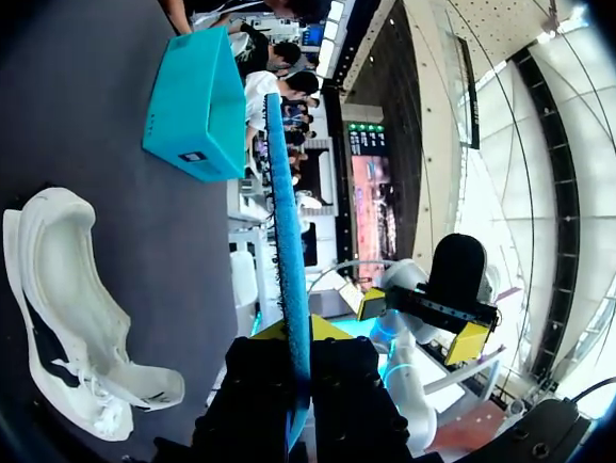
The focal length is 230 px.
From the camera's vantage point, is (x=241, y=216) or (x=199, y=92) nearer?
(x=199, y=92)

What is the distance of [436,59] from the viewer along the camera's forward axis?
4364mm

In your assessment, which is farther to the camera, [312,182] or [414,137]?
[312,182]

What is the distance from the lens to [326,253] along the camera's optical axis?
761.3 cm

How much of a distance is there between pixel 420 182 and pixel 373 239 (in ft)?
8.15

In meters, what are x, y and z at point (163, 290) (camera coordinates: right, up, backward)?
(-0.301, -0.125, -0.390)

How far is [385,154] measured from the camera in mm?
7136

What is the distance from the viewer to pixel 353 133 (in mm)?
7194

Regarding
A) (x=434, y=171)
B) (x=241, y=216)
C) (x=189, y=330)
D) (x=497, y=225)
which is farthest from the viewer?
(x=434, y=171)

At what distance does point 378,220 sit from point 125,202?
24.349ft

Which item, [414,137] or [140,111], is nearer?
[140,111]

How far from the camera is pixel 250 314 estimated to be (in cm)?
485.5

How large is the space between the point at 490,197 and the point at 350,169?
4.57 metres

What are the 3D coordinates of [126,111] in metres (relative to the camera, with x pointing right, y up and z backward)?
(-0.303, 0.200, -0.244)

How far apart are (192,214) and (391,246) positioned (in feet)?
24.02

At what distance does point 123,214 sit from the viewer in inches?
10.76

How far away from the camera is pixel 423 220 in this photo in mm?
5644

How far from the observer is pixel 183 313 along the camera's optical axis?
46.8cm

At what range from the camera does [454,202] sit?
16.633 feet

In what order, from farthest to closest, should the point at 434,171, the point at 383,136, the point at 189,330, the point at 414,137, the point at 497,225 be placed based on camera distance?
the point at 383,136
the point at 414,137
the point at 434,171
the point at 497,225
the point at 189,330

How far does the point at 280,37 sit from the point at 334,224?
20.009 ft

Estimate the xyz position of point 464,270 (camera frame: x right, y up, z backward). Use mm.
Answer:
(173, -43, -204)

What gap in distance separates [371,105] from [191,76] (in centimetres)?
842.9
